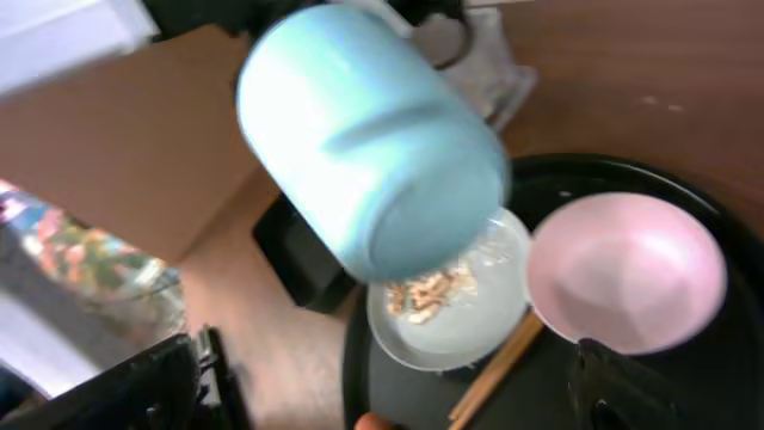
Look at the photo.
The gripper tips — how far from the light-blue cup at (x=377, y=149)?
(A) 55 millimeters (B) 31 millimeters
(A)

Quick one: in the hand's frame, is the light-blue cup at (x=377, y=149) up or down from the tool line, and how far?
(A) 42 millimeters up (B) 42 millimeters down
(A)

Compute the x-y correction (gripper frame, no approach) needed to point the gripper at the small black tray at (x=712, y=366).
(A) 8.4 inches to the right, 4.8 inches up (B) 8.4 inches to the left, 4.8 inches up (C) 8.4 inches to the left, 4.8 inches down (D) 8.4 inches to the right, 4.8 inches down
(D)

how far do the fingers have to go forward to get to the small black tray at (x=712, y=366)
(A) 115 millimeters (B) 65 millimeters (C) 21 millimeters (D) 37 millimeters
(A)

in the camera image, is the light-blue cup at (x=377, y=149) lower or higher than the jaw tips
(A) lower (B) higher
(B)

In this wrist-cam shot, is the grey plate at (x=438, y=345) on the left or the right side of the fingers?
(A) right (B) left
(A)

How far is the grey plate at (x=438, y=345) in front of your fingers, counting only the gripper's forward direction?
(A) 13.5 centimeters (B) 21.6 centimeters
(B)

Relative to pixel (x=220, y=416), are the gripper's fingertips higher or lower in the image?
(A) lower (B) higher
(B)

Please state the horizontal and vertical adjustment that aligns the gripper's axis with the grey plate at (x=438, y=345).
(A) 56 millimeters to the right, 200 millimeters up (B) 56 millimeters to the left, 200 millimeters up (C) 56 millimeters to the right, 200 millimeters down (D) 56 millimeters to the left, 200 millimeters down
(C)

